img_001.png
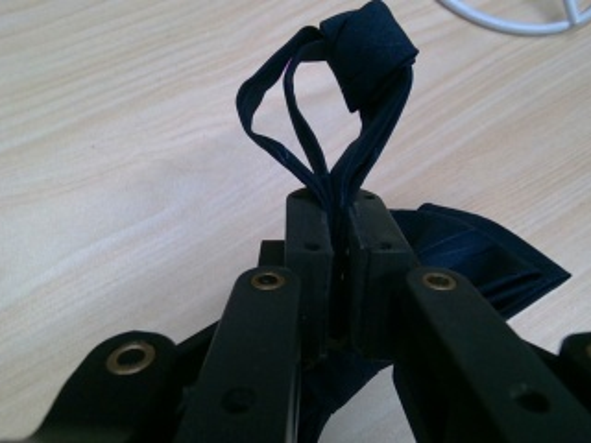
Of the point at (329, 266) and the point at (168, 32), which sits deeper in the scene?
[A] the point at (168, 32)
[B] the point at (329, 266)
[A]
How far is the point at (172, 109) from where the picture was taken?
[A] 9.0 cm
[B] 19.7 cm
[B]
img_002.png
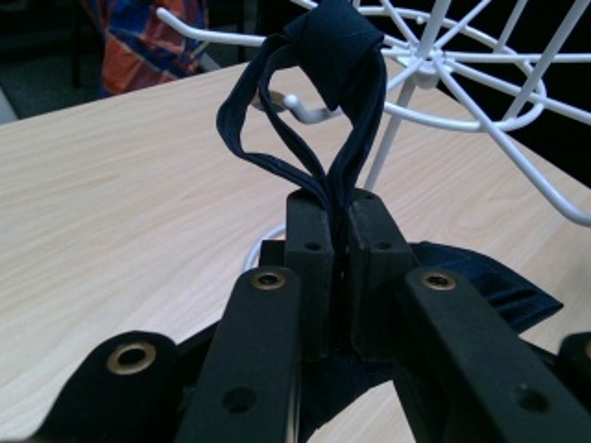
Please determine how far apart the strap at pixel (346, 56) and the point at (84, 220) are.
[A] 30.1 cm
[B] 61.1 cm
[A]
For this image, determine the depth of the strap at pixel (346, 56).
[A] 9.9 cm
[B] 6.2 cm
[A]
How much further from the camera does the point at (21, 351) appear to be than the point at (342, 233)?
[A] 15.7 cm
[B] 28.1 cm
[A]
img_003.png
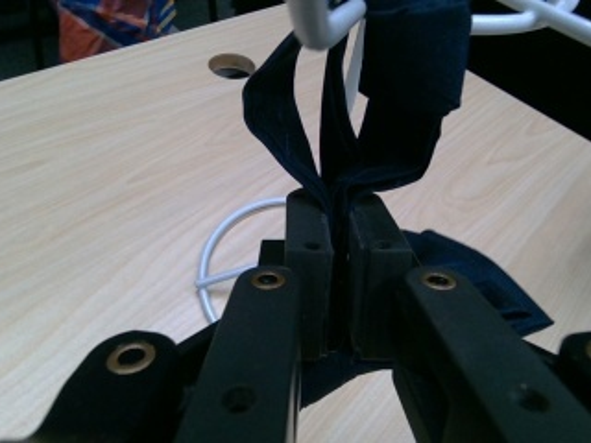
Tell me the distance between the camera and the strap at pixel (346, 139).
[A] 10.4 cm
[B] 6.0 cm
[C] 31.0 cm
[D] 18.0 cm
[A]
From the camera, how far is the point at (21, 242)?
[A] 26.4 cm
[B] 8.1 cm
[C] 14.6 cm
[A]
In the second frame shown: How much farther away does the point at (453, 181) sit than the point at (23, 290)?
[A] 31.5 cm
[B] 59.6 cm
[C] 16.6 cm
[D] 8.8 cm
[C]
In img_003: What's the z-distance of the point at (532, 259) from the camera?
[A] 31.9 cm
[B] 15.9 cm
[A]
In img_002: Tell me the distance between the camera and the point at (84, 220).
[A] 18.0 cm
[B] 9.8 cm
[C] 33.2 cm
[C]
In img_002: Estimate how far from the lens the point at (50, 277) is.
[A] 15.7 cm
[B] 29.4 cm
[B]
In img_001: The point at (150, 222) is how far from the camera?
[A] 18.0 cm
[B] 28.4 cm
[A]
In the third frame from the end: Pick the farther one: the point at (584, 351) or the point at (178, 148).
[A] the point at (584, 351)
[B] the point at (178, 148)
[B]
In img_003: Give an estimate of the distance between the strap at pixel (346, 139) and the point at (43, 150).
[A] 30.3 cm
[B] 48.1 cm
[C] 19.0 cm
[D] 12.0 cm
[A]
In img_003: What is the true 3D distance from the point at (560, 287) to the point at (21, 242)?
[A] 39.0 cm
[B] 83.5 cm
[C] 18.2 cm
[A]
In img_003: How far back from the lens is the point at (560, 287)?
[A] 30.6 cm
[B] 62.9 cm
[A]
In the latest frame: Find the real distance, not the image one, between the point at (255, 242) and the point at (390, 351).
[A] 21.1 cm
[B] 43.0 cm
[A]
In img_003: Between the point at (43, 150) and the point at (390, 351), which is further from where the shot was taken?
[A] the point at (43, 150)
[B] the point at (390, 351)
[A]
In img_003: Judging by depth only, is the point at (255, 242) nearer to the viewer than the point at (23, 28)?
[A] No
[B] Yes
[B]
